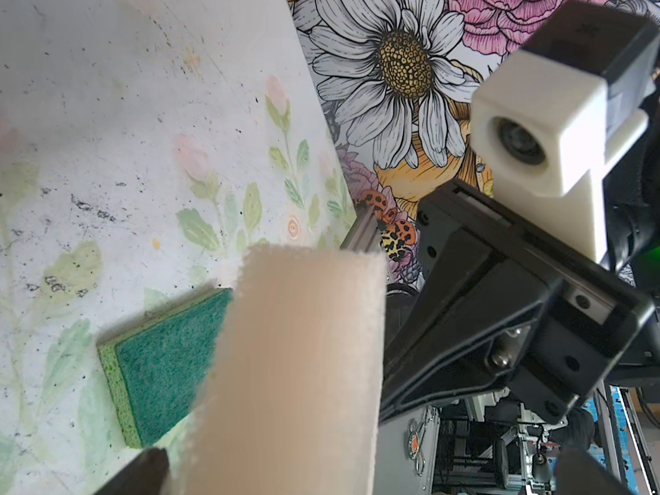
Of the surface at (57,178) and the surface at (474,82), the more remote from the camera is the surface at (474,82).
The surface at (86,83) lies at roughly 0.298 metres from the camera.
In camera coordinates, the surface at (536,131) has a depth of 0.104 metres.
